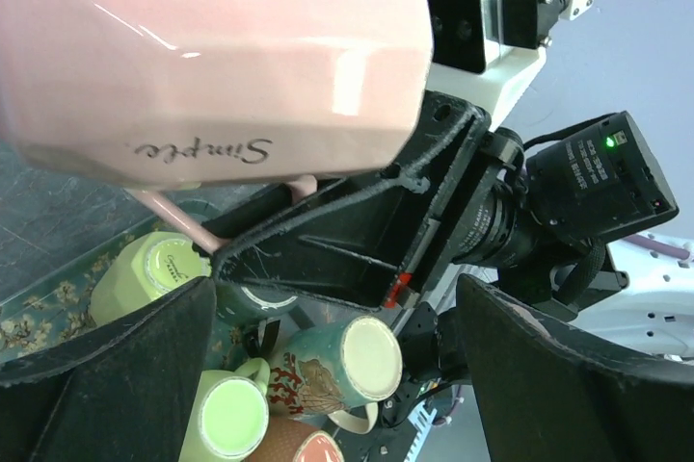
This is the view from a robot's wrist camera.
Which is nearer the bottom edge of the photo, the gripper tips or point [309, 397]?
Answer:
point [309, 397]
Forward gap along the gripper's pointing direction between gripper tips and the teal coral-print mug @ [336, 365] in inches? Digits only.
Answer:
2.2
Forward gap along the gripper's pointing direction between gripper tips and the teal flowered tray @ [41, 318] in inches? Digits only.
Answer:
3.3
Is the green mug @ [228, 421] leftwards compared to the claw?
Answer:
yes
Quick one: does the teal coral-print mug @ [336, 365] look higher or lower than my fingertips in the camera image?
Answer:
lower
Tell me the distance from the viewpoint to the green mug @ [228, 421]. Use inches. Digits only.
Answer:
12.0
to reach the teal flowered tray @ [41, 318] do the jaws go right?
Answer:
no
